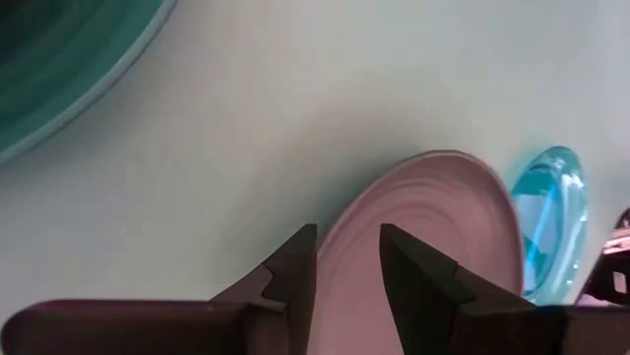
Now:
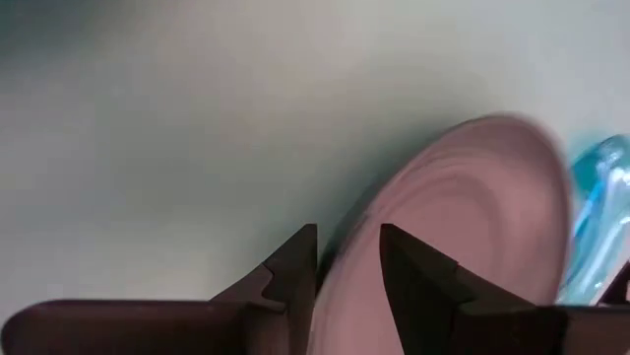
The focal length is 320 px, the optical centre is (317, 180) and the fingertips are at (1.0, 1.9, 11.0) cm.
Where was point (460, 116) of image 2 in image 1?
[410, 149]
